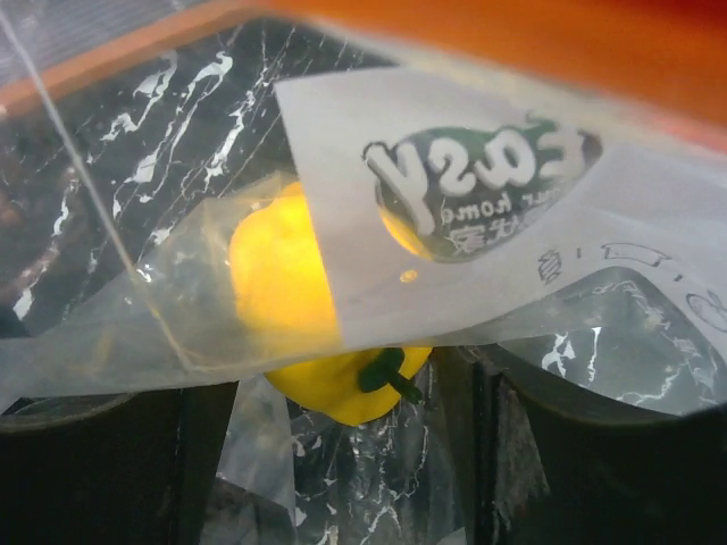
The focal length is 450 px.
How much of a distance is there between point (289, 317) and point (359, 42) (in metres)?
0.178

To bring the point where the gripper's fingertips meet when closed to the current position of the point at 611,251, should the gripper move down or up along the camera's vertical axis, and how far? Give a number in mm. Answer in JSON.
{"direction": "up", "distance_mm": 27}

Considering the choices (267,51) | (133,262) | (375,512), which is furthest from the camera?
(267,51)

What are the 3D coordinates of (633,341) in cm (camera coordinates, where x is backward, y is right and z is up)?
(-17.2, 10.5, -2.5)

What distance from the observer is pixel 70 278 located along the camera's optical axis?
0.824ft

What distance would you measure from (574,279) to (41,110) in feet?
1.104

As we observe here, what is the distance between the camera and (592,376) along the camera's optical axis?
172 millimetres

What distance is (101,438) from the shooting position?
0.063 m

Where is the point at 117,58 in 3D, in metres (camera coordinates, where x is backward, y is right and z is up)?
(-0.260, -0.145, 0.129)

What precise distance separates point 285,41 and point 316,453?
227mm

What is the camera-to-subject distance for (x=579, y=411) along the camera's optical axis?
69mm

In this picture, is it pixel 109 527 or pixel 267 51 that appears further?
pixel 267 51

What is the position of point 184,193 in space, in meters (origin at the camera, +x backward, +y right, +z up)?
(-0.248, -0.100, 0.046)

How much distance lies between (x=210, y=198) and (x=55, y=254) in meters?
0.104

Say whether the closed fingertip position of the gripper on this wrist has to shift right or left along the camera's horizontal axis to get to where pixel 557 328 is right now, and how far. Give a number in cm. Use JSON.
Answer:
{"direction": "right", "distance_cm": 8.6}

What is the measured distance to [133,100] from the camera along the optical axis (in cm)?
28.0

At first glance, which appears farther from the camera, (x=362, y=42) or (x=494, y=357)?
(x=362, y=42)

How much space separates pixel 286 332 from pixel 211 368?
0.116ft

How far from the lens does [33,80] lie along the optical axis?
275mm

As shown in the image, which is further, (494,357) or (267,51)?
(267,51)

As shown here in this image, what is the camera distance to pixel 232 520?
0.627ft

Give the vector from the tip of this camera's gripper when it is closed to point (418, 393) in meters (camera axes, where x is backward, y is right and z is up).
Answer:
(-0.011, 0.028, -0.025)

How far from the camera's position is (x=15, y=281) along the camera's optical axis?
0.857 feet

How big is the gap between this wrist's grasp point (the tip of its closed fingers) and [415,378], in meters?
0.055

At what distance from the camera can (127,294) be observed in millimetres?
234

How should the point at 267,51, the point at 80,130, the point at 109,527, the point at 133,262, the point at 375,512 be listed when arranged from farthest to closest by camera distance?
1. the point at 80,130
2. the point at 267,51
3. the point at 133,262
4. the point at 375,512
5. the point at 109,527

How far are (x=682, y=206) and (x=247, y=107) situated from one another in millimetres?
220
